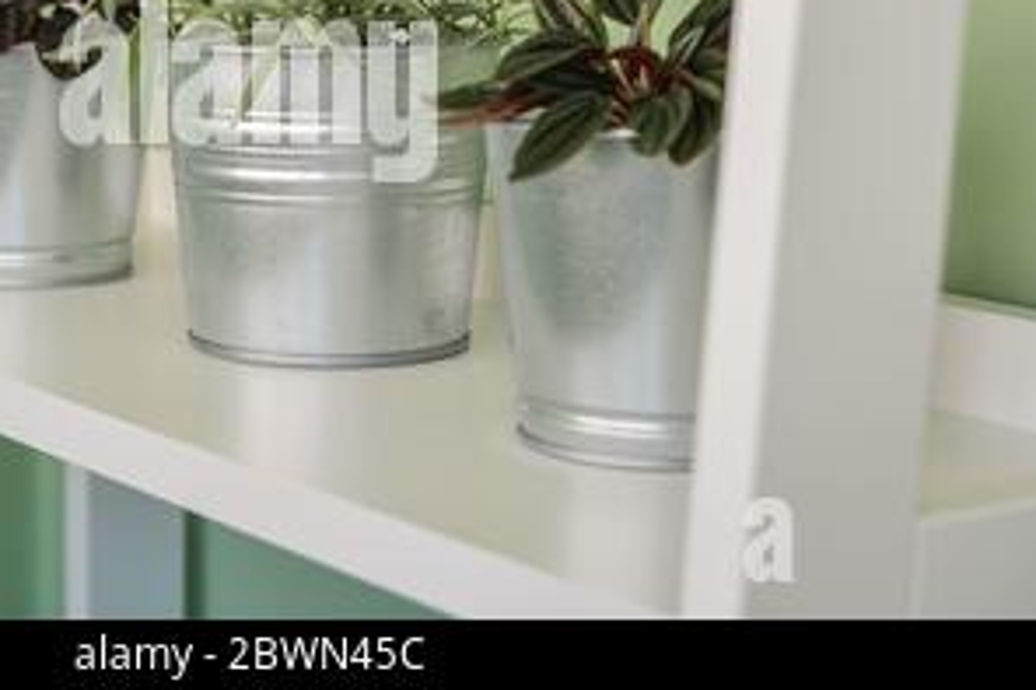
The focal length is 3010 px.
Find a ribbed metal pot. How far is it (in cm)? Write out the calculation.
Position in the image: (607, 299)
Opposite edges: (596, 141), (617, 464)
Size in pixels = sqrt((617 - 596)**2 + (464 - 141)**2) = 324 px
Real size ~ 10.9 cm
Depth = focal length * real size / size in pixels = 3010 * 10.9 / 324 = 101.3 cm
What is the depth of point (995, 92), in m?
1.154
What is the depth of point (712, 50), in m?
1.014
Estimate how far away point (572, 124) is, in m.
0.986
